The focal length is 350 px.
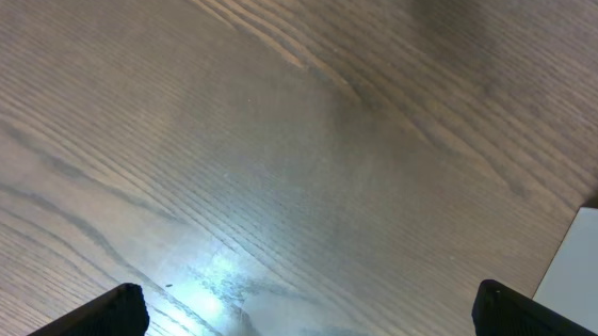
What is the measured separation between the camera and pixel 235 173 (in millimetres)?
323

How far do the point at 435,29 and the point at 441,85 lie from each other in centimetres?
5.4

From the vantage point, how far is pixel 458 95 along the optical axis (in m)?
0.325

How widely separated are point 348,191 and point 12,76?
0.333 meters

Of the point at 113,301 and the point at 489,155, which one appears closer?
the point at 113,301

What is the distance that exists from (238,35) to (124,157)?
0.513ft

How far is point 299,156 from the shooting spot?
32.4 centimetres

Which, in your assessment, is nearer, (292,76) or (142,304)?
(142,304)

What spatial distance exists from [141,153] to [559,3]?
1.367 ft

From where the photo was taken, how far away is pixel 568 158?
0.322m

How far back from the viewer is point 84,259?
1.054 feet

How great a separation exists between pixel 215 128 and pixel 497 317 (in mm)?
285

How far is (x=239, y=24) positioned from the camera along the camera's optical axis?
32.9 cm

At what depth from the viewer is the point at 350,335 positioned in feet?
1.050

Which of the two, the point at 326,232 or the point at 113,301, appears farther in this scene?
the point at 326,232

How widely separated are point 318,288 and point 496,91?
25.0 centimetres

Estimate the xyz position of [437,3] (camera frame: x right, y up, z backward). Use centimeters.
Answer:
(13.0, 15.4, -32.7)

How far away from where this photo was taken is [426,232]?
1.056 feet

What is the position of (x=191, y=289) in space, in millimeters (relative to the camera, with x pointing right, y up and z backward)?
(-101, -114, -321)

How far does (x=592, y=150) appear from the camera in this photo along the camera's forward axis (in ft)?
1.056

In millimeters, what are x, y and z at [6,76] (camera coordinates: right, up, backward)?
(-275, 86, -326)
